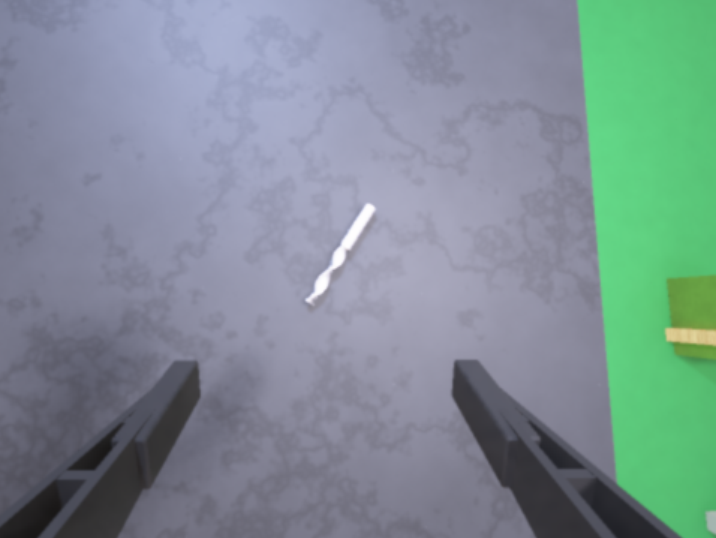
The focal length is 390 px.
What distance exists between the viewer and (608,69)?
4.904ft

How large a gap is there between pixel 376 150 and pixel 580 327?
0.230m

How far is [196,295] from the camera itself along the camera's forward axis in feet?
0.954

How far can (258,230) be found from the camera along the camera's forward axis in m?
0.304

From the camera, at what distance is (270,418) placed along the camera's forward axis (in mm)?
294

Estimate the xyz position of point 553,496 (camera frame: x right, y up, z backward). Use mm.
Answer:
(31, -37, -68)

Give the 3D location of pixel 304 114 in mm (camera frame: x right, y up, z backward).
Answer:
(-46, 132, -321)

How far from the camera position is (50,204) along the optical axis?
10.85 inches

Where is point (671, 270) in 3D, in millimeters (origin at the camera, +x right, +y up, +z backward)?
(1092, 2, -1457)

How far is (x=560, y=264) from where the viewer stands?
352 millimetres

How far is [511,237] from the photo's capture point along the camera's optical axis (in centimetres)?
34.6

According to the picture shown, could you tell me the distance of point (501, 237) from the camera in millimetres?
344

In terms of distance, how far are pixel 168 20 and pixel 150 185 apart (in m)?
0.145

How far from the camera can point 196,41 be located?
1.012ft
